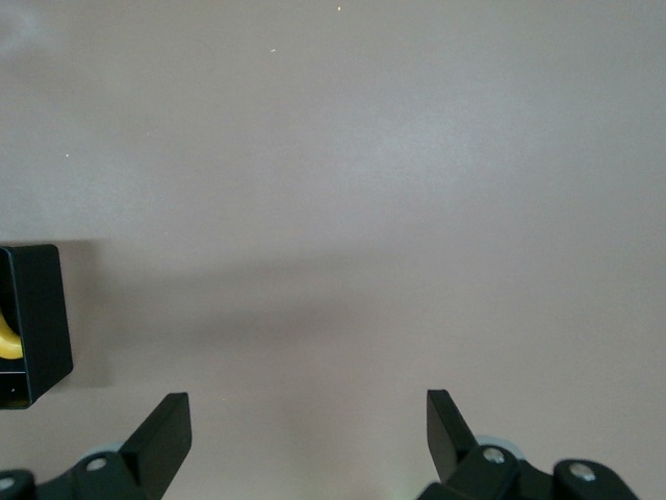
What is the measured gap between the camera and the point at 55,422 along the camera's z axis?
697 millimetres

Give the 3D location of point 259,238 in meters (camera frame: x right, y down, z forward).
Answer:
(-0.119, -0.021, 0.630)

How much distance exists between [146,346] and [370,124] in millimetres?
510

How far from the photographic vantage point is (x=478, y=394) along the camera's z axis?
0.641m

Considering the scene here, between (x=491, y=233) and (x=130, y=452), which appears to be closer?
(x=130, y=452)

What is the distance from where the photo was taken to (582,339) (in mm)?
619

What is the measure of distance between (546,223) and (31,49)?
82.6 centimetres

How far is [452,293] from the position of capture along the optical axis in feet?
2.042

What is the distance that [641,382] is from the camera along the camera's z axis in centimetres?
62.2

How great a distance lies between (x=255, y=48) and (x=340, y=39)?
127 millimetres

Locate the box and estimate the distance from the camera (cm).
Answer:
[36,314], 59.3 cm

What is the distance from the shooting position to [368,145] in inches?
23.63

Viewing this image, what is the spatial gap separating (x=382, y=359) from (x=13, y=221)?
0.641m

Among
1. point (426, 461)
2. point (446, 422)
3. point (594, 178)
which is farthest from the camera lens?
point (426, 461)

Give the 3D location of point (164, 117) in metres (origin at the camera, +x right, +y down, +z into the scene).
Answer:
(-0.262, -0.206, 0.613)

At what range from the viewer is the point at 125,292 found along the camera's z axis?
2.153 feet

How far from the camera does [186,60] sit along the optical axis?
0.600m

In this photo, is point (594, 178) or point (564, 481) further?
point (594, 178)
